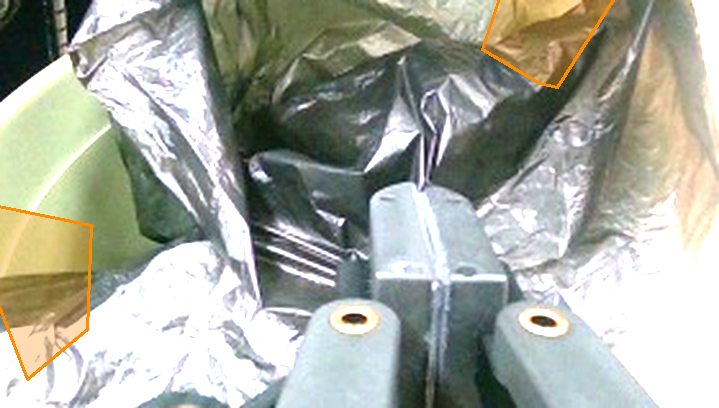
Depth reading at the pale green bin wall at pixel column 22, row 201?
roughly 194 millimeters

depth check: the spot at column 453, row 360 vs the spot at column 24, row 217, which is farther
the spot at column 24, row 217

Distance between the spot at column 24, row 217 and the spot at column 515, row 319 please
roughly 185 millimeters

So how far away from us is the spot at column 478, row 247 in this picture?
roughly 84 millimeters

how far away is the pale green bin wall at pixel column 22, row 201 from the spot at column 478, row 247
roughly 175 millimeters

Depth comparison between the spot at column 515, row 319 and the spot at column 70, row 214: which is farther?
the spot at column 70, row 214

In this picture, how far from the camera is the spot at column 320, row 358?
roughly 63 millimeters

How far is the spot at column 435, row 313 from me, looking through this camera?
roughly 79 millimeters

